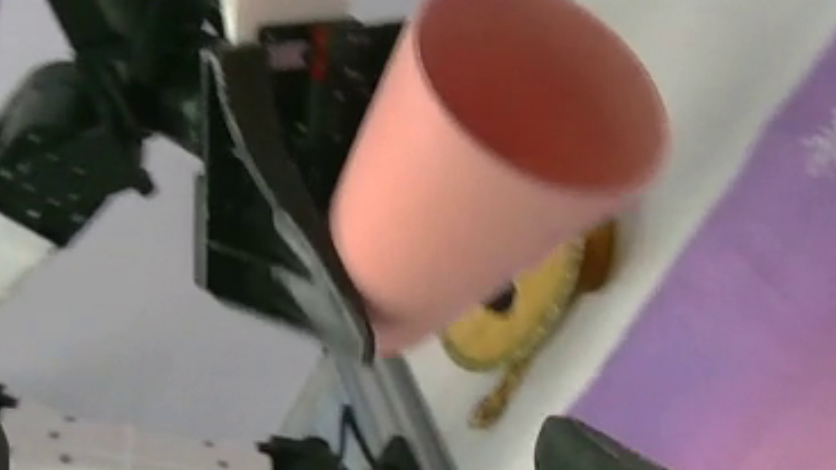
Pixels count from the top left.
Q: the smooth tapered pink cup, width
A: 7.8 cm
Q: Compute the real length of the smooth tapered pink cup.
A: 11.0 cm
Q: Need depth of the smooth tapered pink cup from the camera.
A: 30.4 cm
